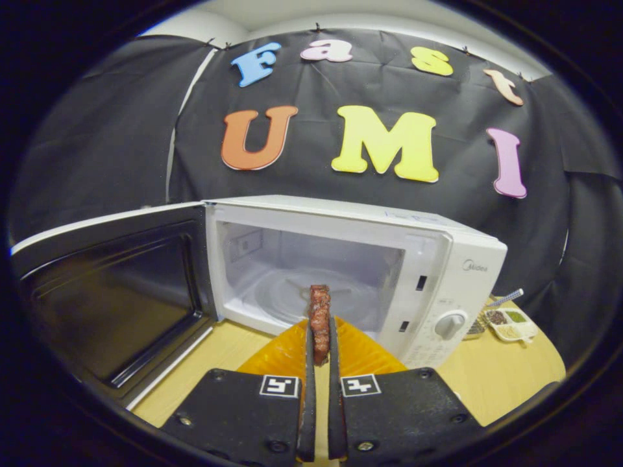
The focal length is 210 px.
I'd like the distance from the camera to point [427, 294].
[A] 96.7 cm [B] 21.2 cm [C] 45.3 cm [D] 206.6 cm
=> [B] 21.2 cm
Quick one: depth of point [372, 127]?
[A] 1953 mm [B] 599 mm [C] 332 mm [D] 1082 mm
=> [B] 599 mm
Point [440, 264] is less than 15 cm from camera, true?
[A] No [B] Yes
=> [A] No
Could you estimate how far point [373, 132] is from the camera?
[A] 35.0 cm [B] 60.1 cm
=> [B] 60.1 cm
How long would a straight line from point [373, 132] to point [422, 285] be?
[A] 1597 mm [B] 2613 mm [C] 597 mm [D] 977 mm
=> [C] 597 mm
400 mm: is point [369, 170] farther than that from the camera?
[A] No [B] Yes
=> [B] Yes
